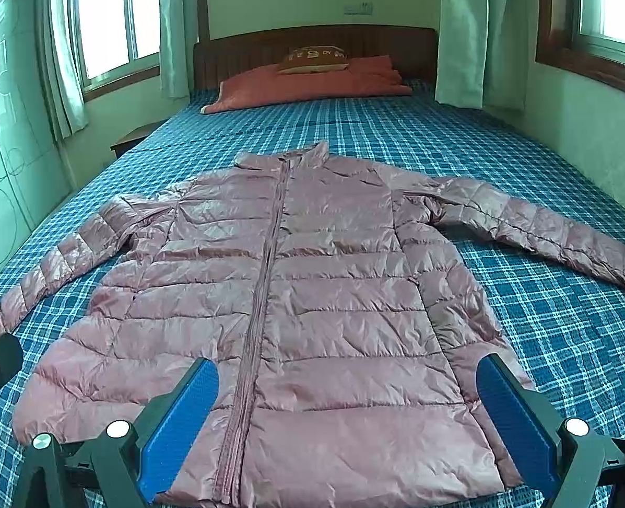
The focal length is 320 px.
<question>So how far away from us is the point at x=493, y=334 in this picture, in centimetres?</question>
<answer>22.0 cm</answer>
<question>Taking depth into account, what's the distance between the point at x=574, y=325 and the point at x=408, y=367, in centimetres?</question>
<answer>19.3 cm</answer>
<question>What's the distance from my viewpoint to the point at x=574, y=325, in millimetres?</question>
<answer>237 mm</answer>
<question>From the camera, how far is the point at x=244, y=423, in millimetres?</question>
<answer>190 mm</answer>
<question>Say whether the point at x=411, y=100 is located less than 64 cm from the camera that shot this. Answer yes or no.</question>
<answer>no</answer>
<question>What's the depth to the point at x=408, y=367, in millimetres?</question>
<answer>217 mm</answer>
